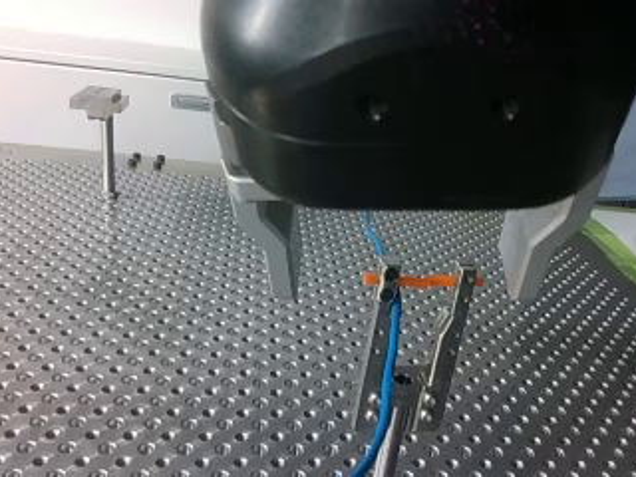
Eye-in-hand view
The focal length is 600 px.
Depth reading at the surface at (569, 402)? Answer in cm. 40.8
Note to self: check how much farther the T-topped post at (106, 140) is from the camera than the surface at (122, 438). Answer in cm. 29.8
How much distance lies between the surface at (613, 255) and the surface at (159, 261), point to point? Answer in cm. 49.5
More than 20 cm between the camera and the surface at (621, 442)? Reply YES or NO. YES
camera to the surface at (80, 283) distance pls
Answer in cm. 48.8
